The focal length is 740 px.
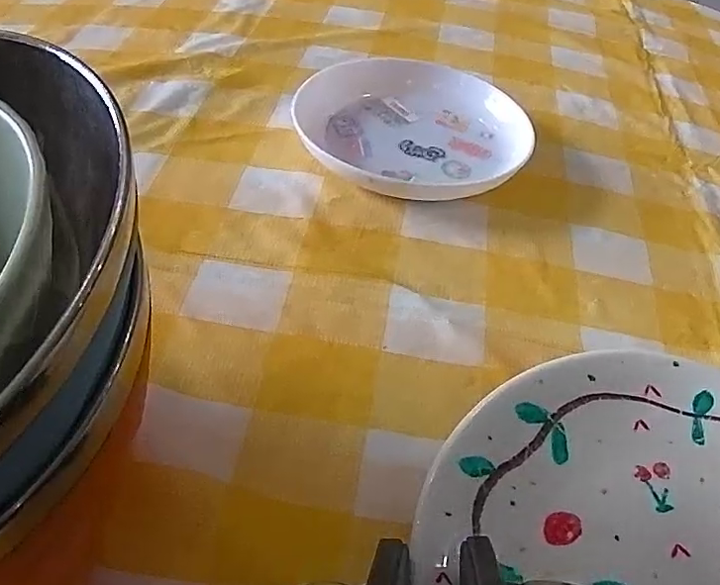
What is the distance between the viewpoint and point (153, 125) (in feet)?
0.979

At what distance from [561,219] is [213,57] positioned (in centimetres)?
18.4

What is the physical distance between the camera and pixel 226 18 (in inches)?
15.00

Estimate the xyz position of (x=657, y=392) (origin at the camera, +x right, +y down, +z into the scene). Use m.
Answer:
(0.085, 0.028, 0.199)

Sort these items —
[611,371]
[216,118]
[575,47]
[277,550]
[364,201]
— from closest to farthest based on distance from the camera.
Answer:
[277,550] → [611,371] → [364,201] → [216,118] → [575,47]

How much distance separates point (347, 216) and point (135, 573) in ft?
0.486

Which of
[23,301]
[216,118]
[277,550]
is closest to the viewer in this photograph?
[23,301]

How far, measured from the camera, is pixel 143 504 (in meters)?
0.177

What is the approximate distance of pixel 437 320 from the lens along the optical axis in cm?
23.2

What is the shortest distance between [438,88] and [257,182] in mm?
100

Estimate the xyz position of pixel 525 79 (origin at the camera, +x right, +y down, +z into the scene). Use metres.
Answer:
(0.082, -0.111, 0.363)

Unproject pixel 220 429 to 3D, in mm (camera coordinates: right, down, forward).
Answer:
(-38, 36, 196)

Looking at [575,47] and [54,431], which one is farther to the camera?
[575,47]

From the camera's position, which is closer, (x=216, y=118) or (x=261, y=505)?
(x=261, y=505)

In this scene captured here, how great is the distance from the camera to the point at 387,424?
203 millimetres

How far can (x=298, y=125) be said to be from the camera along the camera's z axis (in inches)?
11.06

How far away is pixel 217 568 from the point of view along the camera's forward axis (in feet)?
0.548

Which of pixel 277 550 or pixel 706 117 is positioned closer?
pixel 277 550

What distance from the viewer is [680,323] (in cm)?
24.5

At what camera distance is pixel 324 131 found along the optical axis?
29.7cm

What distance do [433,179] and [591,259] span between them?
0.067 m

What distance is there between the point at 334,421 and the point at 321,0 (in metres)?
0.291
